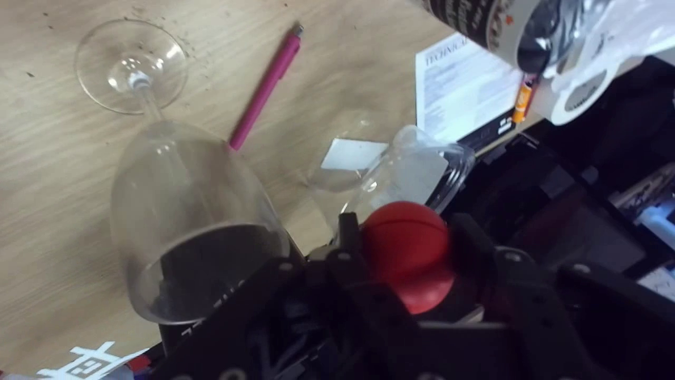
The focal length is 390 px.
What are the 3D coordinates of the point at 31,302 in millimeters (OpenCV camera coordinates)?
(-324, 117, 411)

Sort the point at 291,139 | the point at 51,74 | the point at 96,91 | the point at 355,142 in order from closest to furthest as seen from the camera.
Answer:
1. the point at 51,74
2. the point at 96,91
3. the point at 291,139
4. the point at 355,142

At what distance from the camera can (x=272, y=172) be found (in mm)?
463

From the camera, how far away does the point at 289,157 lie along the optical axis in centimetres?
46.0

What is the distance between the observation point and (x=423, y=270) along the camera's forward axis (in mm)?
143

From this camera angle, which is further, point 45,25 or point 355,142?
point 355,142

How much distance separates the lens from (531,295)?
0.324 feet

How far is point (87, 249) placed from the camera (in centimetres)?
40.1

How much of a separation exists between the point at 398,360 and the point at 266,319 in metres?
0.038

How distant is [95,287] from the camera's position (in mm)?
445

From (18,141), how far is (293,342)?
0.302m

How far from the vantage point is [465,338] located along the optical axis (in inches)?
3.62

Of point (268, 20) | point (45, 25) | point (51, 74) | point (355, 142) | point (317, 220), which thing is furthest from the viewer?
point (317, 220)

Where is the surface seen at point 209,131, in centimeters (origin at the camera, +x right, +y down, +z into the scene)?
(-12.3, -5.9, 37.6)

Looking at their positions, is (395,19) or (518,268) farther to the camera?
(395,19)

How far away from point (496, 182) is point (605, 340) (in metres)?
1.629

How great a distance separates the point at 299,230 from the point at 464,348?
501 mm

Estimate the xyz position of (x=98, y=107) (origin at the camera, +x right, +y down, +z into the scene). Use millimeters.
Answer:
(-189, -68, 307)

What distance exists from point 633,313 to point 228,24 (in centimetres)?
31.7

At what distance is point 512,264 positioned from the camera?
0.122 meters

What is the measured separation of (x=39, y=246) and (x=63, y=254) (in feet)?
0.081

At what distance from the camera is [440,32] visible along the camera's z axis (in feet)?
1.429

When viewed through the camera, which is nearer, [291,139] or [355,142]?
[291,139]
